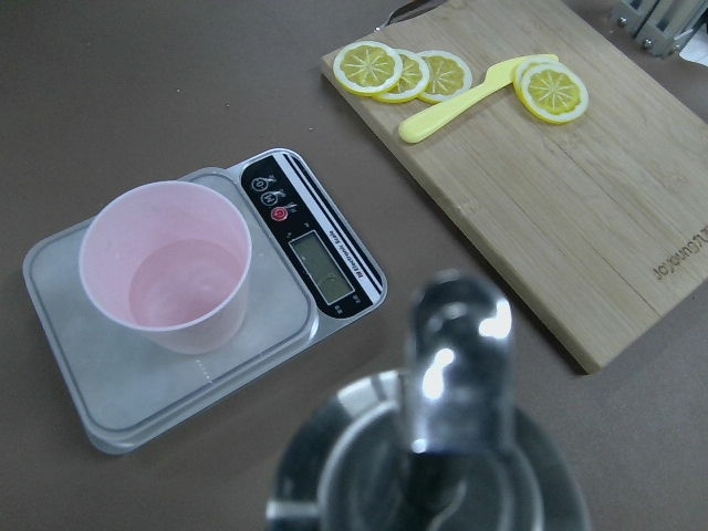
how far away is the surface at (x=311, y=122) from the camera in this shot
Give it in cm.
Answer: 42.8 centimeters.
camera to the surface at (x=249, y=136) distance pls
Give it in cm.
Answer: 41.8 centimeters.
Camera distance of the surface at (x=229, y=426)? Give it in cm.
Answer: 32.1 centimeters.
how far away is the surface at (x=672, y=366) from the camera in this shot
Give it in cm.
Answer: 35.7 centimeters.
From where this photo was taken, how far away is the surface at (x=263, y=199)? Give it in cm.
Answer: 36.7 centimeters.
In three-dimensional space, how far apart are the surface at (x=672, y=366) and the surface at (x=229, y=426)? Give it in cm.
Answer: 30.4 centimeters.
